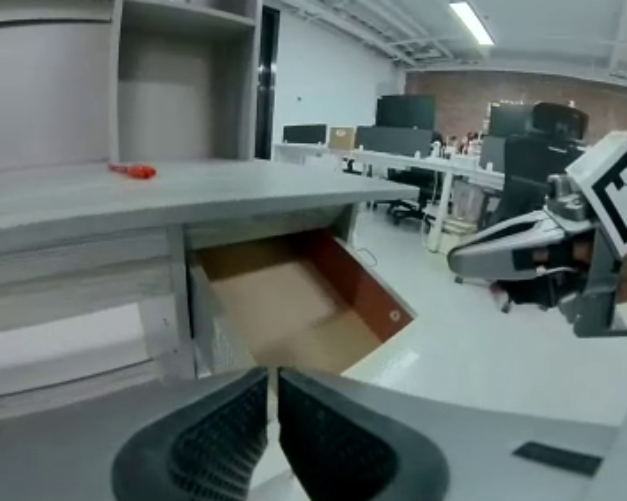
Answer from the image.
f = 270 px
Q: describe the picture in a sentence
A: A gripper's view of a grey desk unit with an open, empty-looking drawer, with another robot gripper at the right and an office with desks and chairs behind.
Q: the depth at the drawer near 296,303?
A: 29.9 cm
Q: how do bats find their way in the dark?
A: Many bats use echolocation, making high-pitched calls and listening for the echoes.
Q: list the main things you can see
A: An open drawer, a grey desk with shelves, a small item on the desktop, gripper fingers, another robot gripper, office desks, chairs and a ceiling light.
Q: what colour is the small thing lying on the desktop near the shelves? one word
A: Red
